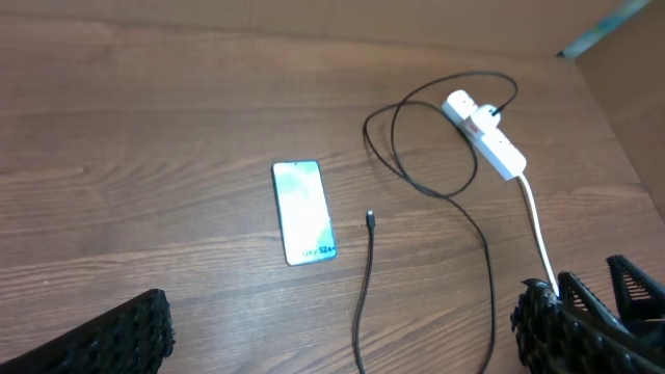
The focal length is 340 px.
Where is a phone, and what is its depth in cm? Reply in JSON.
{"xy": [308, 235], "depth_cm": 49.5}
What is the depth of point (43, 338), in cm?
36.6
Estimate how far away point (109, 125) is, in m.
0.472
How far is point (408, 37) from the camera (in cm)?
72.4
